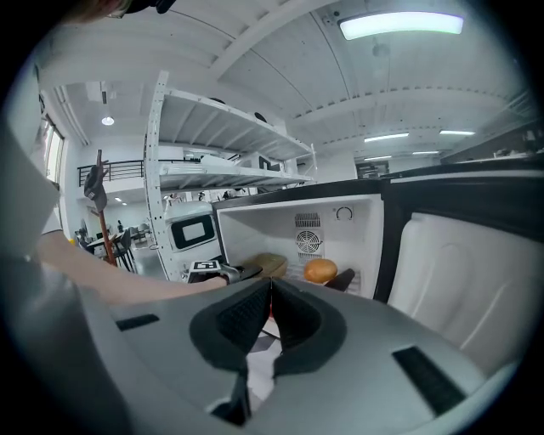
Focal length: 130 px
Prompt: How much farther away does the surface at (348, 246) sit than the surface at (297, 201)?
Response: approximately 14.0 cm

Prompt: The container at (265, 264) is how far from the camera?
Response: approximately 38.0 cm

Prompt: Which object, the surface at (220, 149) or the surface at (278, 241), has more distance to the camera?
Response: the surface at (220, 149)

Prompt: How much greater is the camera distance to the surface at (330, 172) than to the surface at (279, 185)?
Response: approximately 250.2 cm

Prompt: Give an estimate of the distance between the container at (265, 264) and the surface at (318, 142).
Response: approximately 434.4 cm

Prompt: Distance from the surface at (220, 149) to the surface at (279, 185)?
Response: approximately 103.2 cm

